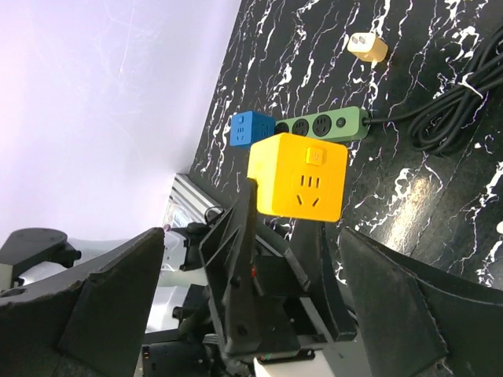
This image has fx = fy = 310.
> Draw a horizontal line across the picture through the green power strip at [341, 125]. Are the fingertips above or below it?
Below.
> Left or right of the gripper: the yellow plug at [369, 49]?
Right.
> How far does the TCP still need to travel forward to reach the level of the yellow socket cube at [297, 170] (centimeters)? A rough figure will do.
Around 7 cm.
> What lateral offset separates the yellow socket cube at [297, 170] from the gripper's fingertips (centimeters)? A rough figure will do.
Right by 3 cm.
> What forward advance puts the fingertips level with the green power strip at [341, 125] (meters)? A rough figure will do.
Around 0.30 m.
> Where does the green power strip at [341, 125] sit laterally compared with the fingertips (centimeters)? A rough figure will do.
Right by 14 cm.
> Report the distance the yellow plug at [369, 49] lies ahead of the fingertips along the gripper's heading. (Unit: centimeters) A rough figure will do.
Around 36 cm.
